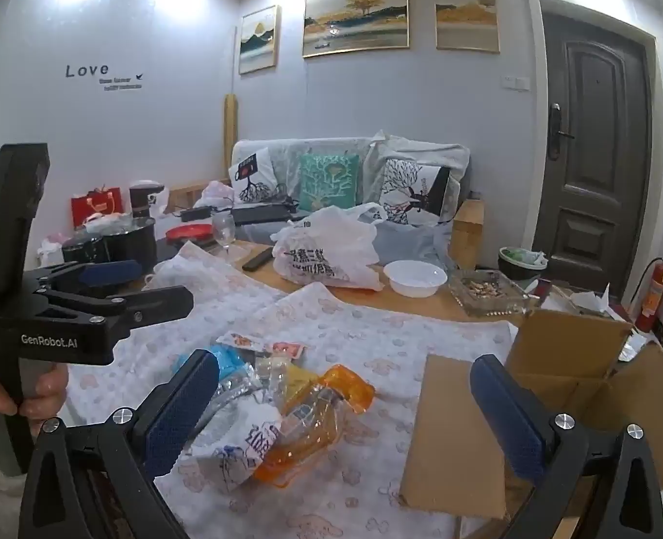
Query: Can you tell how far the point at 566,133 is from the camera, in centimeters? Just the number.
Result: 131.9
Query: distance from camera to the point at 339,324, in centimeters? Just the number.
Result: 51.3
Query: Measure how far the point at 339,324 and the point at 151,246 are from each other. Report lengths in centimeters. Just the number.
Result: 51.1
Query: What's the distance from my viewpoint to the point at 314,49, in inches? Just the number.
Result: 67.4
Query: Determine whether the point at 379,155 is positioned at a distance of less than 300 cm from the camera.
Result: Yes.
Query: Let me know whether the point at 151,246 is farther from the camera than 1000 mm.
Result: No.
